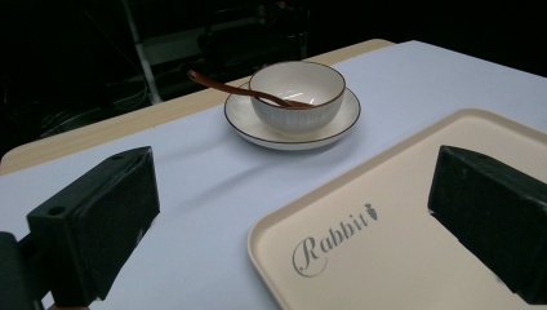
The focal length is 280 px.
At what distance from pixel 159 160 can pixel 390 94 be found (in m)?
0.35

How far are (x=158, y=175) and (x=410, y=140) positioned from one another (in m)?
0.30

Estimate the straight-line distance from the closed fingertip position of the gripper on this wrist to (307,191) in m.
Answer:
0.16

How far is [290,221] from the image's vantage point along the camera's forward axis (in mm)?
255

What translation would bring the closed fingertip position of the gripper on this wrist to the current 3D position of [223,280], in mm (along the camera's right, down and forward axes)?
(-49, 93, 106)

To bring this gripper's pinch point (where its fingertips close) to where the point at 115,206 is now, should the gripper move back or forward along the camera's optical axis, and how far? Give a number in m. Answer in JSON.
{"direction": "back", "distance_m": 0.043}

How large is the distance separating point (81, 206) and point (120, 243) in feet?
0.06

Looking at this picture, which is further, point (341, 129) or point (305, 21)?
point (305, 21)

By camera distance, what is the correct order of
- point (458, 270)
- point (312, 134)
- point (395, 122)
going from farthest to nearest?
point (395, 122) → point (312, 134) → point (458, 270)

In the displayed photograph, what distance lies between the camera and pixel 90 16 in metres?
1.46

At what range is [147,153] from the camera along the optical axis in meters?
0.09

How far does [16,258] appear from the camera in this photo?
49 millimetres

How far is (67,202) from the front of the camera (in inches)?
2.37

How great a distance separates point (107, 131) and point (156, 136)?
0.11 metres

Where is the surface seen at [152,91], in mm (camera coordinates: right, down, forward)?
(-686, -363, 1599)

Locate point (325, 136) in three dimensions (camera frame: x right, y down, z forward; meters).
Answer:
(0.064, -0.022, 0.336)

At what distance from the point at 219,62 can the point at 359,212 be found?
105.7 centimetres

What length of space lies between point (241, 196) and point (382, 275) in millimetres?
145

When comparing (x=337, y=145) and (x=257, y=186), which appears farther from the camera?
(x=337, y=145)

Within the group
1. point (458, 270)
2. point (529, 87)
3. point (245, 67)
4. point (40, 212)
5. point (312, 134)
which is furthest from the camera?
point (245, 67)

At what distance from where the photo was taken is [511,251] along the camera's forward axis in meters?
0.07

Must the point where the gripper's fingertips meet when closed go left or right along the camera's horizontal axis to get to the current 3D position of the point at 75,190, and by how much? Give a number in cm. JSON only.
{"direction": "left", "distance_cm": 5.7}

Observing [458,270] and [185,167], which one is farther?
[185,167]

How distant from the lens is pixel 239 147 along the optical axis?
352mm

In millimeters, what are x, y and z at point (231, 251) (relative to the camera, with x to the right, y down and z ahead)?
(-35, 83, 239)

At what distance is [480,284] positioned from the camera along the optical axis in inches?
8.21

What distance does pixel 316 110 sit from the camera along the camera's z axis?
29.7cm
